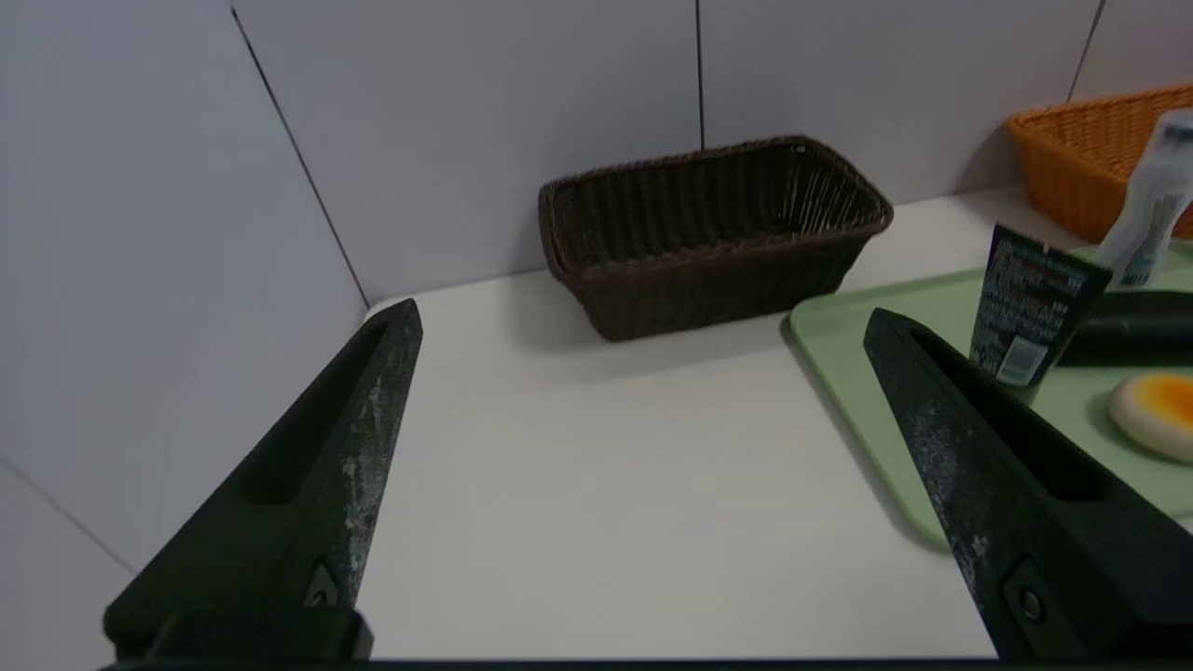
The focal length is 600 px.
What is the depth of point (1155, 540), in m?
0.068
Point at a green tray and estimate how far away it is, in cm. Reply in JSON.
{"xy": [938, 299], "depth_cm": 54.4}
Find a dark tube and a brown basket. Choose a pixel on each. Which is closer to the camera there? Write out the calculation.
Dark tube: at (1041, 285), depth ≈ 38.1 cm
Brown basket: at (697, 231), depth ≈ 65.8 cm
Comparison: 38.1 < 65.8
Closer to the camera: dark tube
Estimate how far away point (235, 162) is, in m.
0.476
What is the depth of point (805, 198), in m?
0.619
